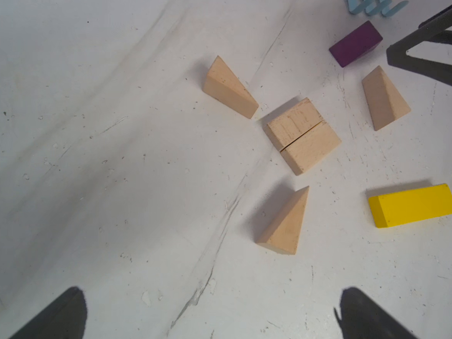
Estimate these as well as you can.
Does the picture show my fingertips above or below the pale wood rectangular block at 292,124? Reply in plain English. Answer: The fingertips appear below the pale wood rectangular block at 292,124 in the picture.
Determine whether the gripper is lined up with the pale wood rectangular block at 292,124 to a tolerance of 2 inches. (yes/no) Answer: no
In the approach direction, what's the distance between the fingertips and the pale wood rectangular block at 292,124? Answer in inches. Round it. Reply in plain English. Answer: It's 8 inches.
